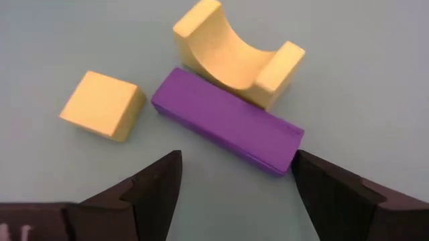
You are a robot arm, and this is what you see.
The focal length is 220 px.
(1) Please report the distance between the lens and the yellow arch block located at [235, 54]. Use centimeters. Answer in JSON.
Solution: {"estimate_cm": 11.8}
(2) Please report the distance between the lens and the purple bar located at [226, 120]. Use centimeters. Answer in JSON.
Solution: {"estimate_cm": 10.3}
(3) Please report the distance between the lens and the yellow cube located at [103, 105]. Use centimeters. Answer in JSON.
Solution: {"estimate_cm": 10.9}
(4) Width across the yellow cube located at [103, 105], please. Use centimeters. Answer in JSON.
Solution: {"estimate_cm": 3.4}
